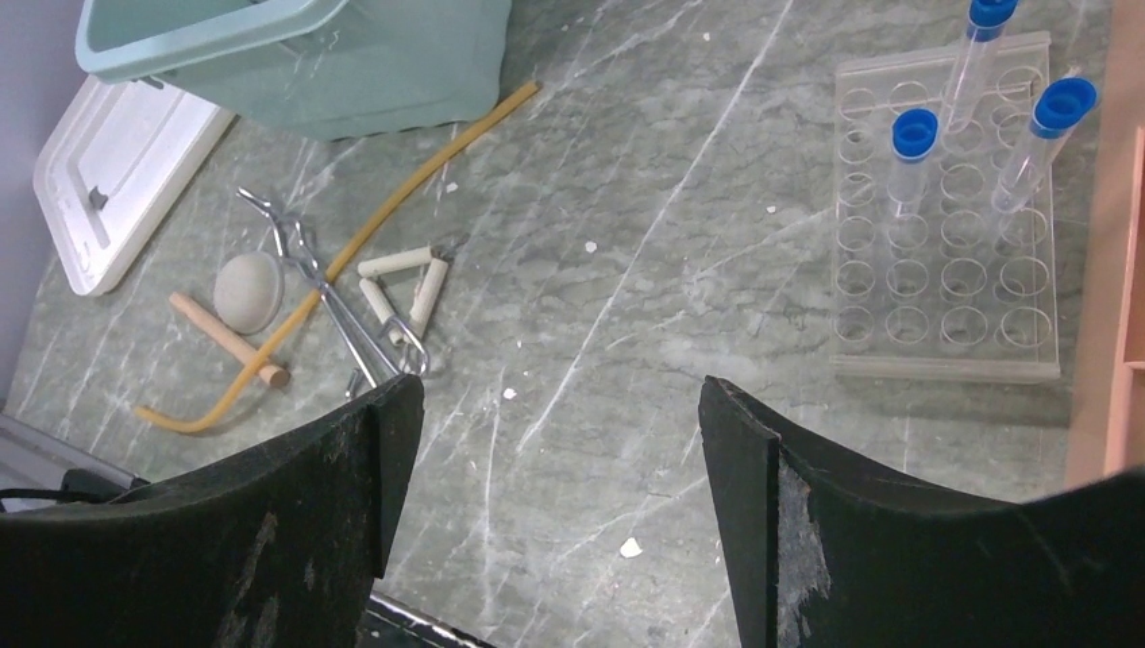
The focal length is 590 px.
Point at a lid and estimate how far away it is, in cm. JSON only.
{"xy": [137, 134], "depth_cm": 55.7}
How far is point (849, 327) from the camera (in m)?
0.26
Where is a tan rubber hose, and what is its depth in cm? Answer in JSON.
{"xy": [184, 425], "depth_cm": 44.8}
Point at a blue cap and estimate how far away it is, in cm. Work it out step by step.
Location: (916, 124)
Endpoints: (915, 108), (915, 159)
Size in the image = 159 - 108 = 51 px
Real size ≈ 1.6 cm
Depth = focal length · real size / size in the image = 590 · 1.6 / 51 = 18.5 cm
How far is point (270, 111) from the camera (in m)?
0.36
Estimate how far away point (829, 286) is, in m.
0.27
